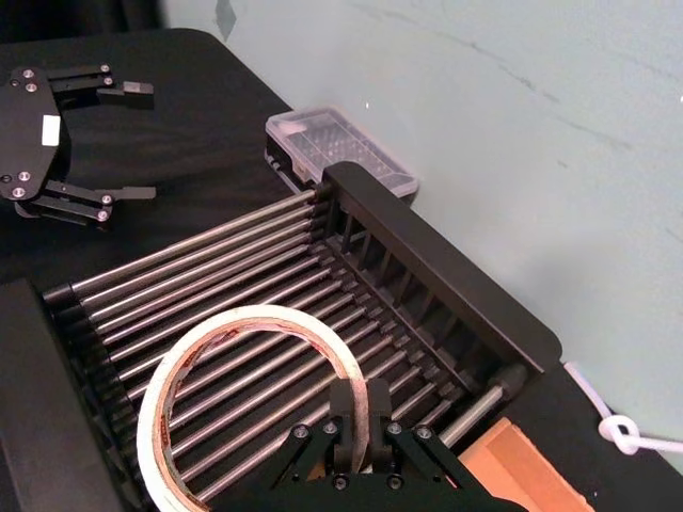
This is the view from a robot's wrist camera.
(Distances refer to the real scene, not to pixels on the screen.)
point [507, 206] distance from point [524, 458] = 18.7 centimetres
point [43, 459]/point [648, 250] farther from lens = point [648, 250]
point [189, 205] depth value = 41.2 centimetres
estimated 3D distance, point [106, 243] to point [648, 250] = 41.5 centimetres
